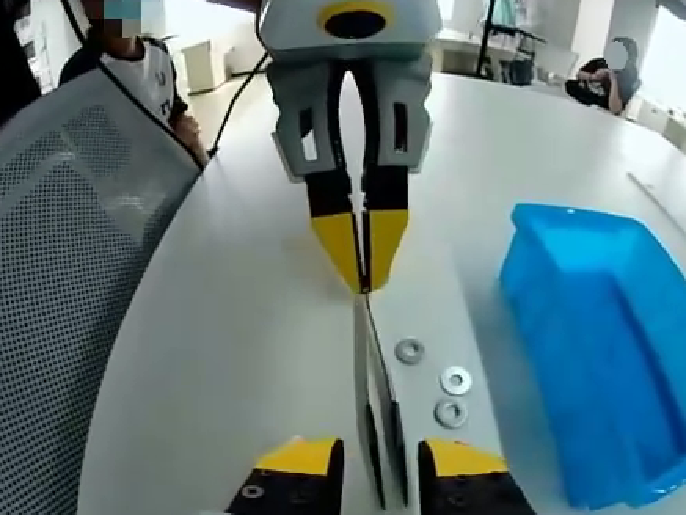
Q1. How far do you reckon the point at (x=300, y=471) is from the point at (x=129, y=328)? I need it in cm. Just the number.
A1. 16.0

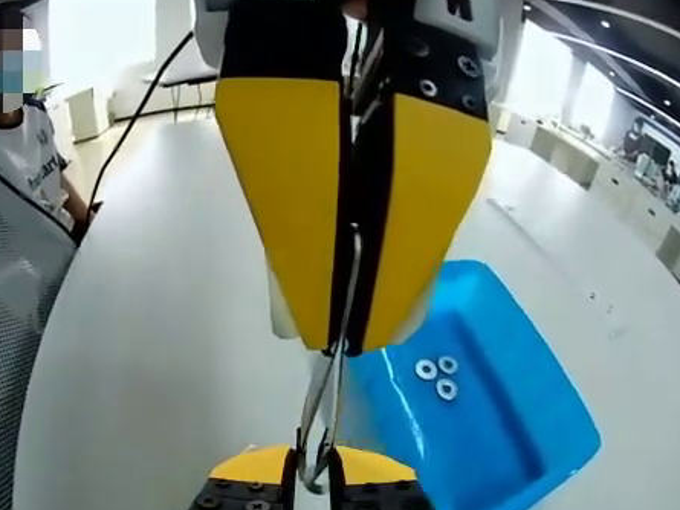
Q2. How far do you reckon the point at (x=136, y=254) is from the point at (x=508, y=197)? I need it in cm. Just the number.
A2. 56.5

